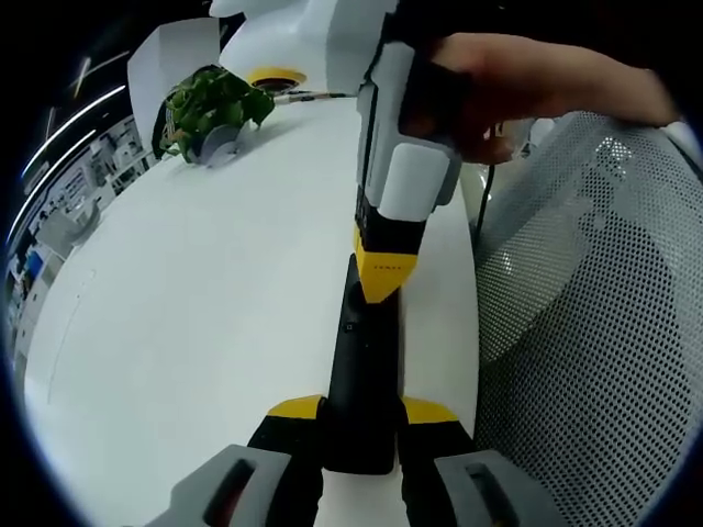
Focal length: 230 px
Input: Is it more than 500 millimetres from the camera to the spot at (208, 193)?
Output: no
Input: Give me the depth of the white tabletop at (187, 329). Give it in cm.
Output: That's 15.1 centimetres.
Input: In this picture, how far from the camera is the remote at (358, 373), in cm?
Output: The remote at (358, 373) sits about 11.9 centimetres away.
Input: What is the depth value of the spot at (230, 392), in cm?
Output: 12.3 centimetres or so.
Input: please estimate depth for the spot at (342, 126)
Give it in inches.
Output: 20.3 inches or so.
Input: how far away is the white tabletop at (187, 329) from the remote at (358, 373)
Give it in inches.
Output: Roughly 5.9 inches in a straight line.
